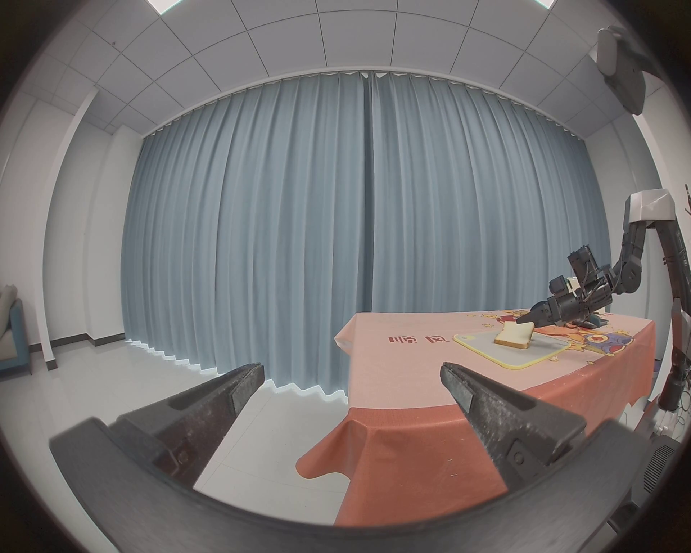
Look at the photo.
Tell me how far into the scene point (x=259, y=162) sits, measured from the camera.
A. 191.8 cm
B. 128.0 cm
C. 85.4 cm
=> B. 128.0 cm
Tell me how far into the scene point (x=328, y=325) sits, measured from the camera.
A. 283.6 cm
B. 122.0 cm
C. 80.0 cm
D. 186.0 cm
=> B. 122.0 cm
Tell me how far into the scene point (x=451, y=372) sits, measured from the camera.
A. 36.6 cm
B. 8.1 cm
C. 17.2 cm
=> B. 8.1 cm
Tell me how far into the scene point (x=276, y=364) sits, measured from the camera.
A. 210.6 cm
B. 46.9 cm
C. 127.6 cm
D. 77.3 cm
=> C. 127.6 cm
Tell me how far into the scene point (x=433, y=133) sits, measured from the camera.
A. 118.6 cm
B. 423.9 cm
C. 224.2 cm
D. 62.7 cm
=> A. 118.6 cm
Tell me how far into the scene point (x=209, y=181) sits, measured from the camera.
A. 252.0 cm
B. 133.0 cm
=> B. 133.0 cm
